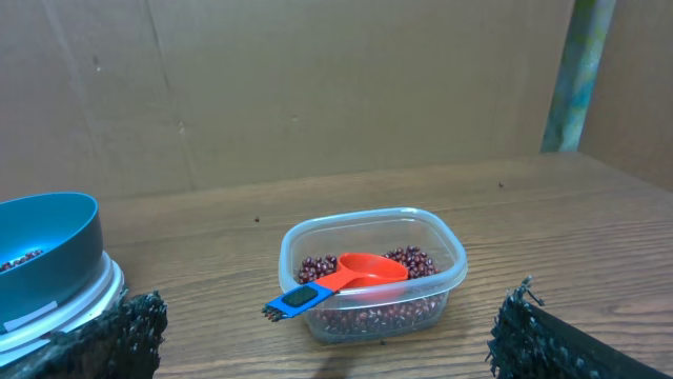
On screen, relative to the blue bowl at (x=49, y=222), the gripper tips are lower.
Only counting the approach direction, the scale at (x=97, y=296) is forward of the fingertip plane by 18.7 centimeters.
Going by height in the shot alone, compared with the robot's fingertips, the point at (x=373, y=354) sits lower.
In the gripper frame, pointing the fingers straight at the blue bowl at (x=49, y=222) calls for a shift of 32.7 centimeters to the left and 12.6 centimeters down.
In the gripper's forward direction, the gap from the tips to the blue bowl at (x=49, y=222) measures 26.2 centimeters.
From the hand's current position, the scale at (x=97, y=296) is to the left.
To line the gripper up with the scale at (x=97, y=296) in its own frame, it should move 23.6 centimeters to the left and 16.6 centimeters down.
